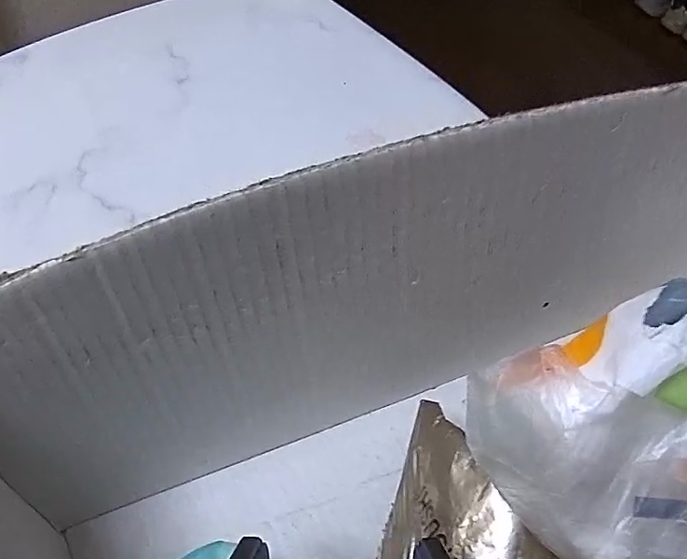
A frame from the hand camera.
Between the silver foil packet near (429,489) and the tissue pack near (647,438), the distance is 66 millimetres.
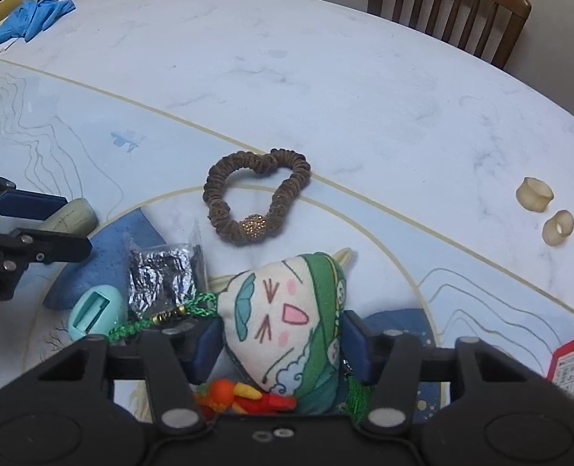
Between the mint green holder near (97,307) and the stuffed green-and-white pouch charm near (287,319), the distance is 112 millimetres.
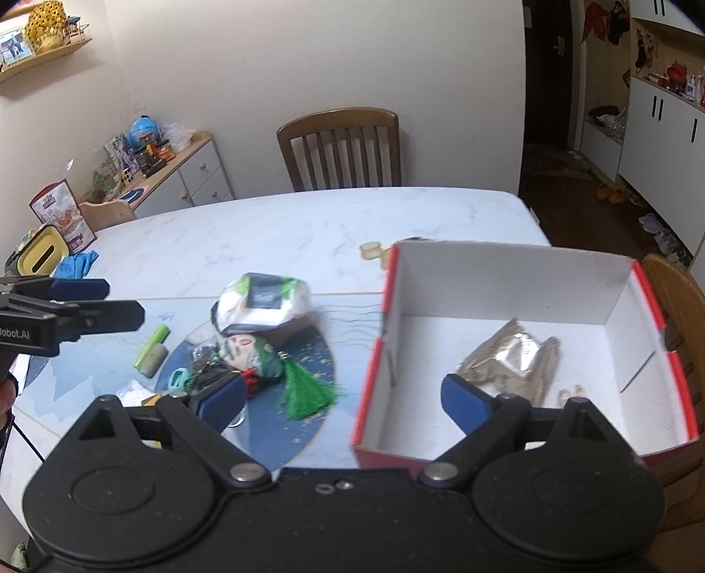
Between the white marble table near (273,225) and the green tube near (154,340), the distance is 307 millimetres.
